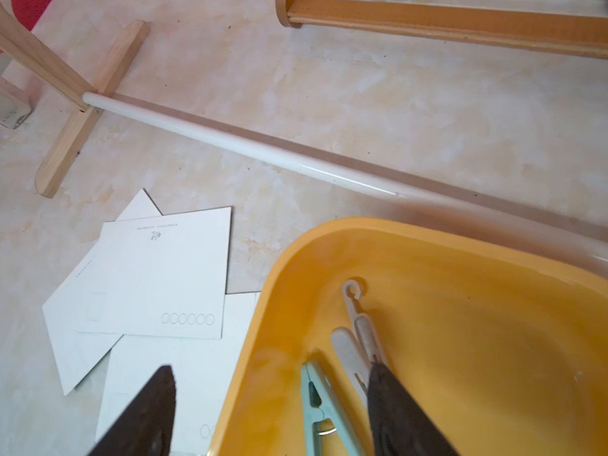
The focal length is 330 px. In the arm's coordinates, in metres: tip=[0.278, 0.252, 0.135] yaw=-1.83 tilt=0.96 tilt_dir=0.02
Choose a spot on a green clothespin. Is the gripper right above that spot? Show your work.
Green clothespin: at (319, 400)
Where the gripper would land: (344, 375)
Gap right in the picture ~ -0.015 m
Gap up in the picture ~ -0.012 m
Picture right, in the arm's axes = (cos(yaw), sin(yaw)) = (cos(-1.83), sin(-1.83)) = (-0.256, -0.967)
Picture up, in the arm's axes = (-sin(yaw), cos(yaw)) = (0.967, -0.256)
Move = gap right * picture right + gap up * picture up = -0.015 * (-0.256, -0.967) + (-0.012) * (0.967, -0.256) = (-0.008, 0.018) m
New position = tip + move = (0.278, 0.252) + (-0.008, 0.018) = (0.270, 0.270) m
Length of the move = sqrt((-0.008)**2 + 0.018**2) = 0.01970 m
Lined up (within 0.02 m)? 0.01970 < 0.02, so yes
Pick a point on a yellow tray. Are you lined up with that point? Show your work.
Yellow tray: at (568, 392)
Where the gripper would land: (344, 375)
Gap right in the picture ~ 0.106 m
Gap up in the picture ~ -0.006 m
Picture right, in the arm's axes = (cos(yaw), sin(yaw)) = (cos(-1.83), sin(-1.83)) = (-0.256, -0.967)
Picture up, in the arm's axes = (-sin(yaw), cos(yaw)) = (0.967, -0.256)
Move = gap right * picture right + gap up * picture up = 0.106 * (-0.256, -0.967) + (-0.006) * (0.967, -0.256) = (-0.033, -0.101) m
New position = tip + move = (0.278, 0.252) + (-0.033, -0.101) = (0.245, 0.151) m
Length of the move = sqrt((-0.033)**2 + (-0.101)**2) = 0.106 m
Lined up (within 0.02 m)? 0.106 >= 0.02, so no
